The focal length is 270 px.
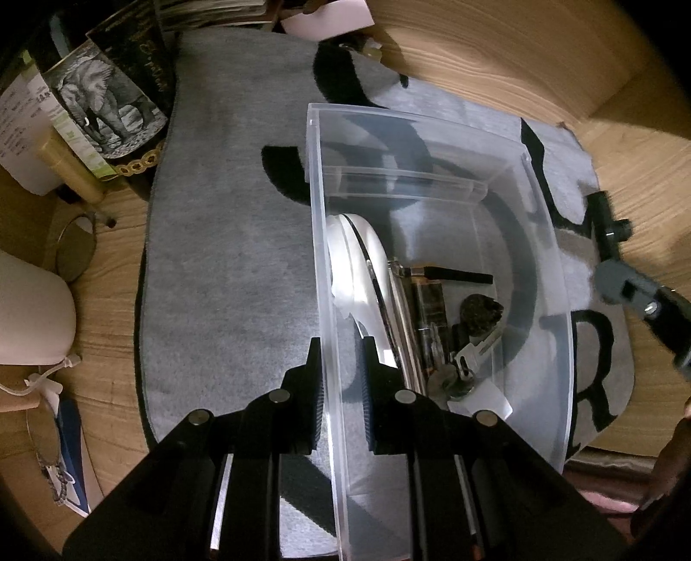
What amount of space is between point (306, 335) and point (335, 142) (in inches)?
4.94

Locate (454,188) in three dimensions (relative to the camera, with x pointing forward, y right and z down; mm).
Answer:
(204, 93, -77)

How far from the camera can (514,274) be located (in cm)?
18.6

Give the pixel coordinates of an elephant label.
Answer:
(103,103)

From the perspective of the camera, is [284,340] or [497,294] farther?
[497,294]

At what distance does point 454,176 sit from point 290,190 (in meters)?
0.131

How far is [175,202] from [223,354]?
115mm

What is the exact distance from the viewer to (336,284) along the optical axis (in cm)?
14.4

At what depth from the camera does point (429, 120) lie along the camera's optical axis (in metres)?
0.134

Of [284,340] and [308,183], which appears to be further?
[308,183]

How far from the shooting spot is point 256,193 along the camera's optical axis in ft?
0.600

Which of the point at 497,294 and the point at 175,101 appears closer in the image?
the point at 175,101

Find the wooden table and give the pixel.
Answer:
(518, 56)

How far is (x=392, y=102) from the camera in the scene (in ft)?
0.688

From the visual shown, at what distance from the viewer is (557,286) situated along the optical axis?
0.135 metres

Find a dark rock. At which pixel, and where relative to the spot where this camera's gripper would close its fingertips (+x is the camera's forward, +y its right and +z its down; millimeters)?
(482, 311), offset (49, 104, -10)

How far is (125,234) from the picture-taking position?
167mm

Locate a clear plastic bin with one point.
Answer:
(549, 268)

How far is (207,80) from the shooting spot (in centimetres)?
12.4

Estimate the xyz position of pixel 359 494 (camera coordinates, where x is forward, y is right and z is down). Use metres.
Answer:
(0.147, 0.011, 0.159)

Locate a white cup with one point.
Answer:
[30,311]

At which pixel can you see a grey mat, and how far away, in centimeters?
(233, 258), 17.1 centimeters

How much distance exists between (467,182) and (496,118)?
5.55 inches
